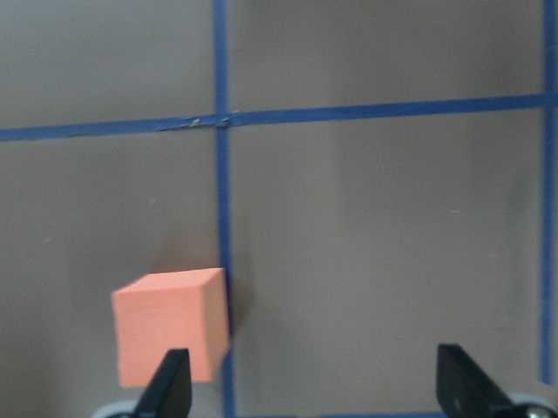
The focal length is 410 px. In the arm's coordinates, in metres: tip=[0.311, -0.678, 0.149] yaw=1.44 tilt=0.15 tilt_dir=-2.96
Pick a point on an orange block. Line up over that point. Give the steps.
Orange block: at (167, 311)
Spot straight below the gripper: (306, 288)
Gap right in the image ≈ -0.088 m
Gap up in the image ≈ -0.003 m
Image right, in the arm's axes = (cos(yaw), sin(yaw)) = (cos(1.44), sin(1.44)) = (0.130, 0.991)
Image up, in the arm's axes = (-sin(yaw), cos(yaw)) = (-0.991, 0.130)
Move = gap right * image right + gap up * image up = -0.088 * (0.130, 0.991) + (-0.003) * (-0.991, 0.130) = (-0.008, -0.088) m
Target = tip + move = (0.311, -0.678) + (-0.008, -0.088) = (0.303, -0.766) m
Length of the move = sqrt((-0.008)^2 + (-0.088)^2) = 0.088 m
Lined up before the move (within 0.02 m)? 0.088 >= 0.02, so no
